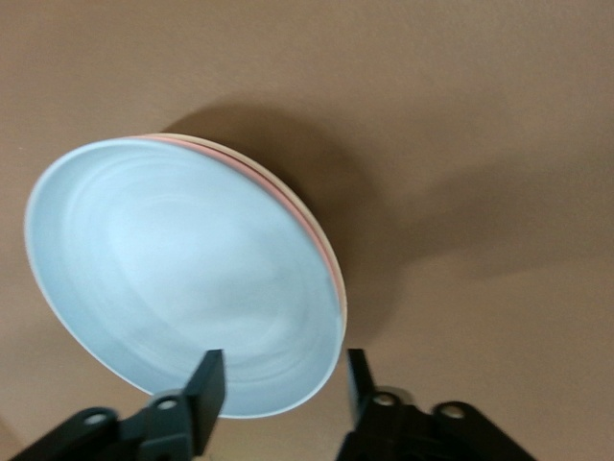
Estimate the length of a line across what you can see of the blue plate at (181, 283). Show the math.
Actual size ≈ 18.8 cm
Edges: (25, 218), (346, 320)
Apparent size = √((346 − 25)² + (320 − 218)²) = 337 px
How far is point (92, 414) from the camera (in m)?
0.106
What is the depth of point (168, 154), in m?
0.196
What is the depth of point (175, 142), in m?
0.187
